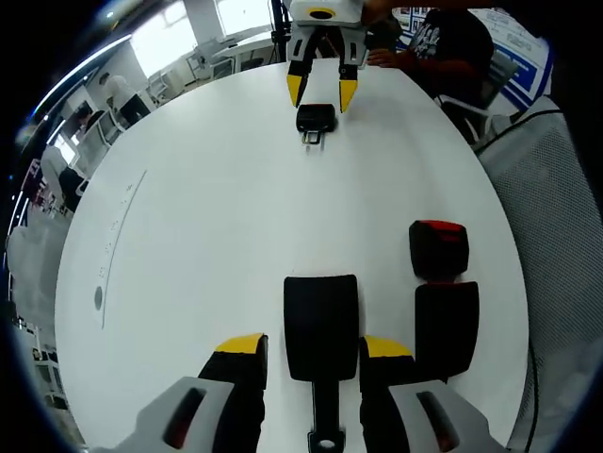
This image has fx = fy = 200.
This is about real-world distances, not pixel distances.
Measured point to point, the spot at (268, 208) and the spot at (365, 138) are 0.15 m apart.
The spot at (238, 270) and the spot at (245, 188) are 0.09 m apart.
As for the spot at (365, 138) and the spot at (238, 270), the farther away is the spot at (365, 138).
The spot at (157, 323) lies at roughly 0.15 m from the camera.
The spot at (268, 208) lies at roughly 0.19 m from the camera.
